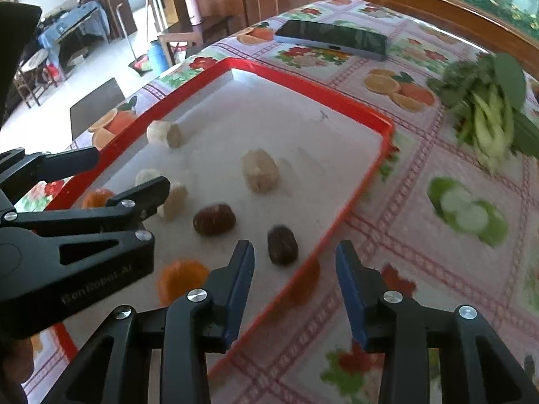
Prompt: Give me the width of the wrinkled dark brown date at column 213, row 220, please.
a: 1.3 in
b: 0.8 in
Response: b

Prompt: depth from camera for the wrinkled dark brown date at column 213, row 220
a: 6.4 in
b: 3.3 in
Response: a

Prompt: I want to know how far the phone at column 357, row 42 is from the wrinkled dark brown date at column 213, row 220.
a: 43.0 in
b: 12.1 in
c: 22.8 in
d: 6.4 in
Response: b

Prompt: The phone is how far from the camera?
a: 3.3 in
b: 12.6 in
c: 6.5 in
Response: b

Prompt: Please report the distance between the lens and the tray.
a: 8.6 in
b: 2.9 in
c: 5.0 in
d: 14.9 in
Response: a

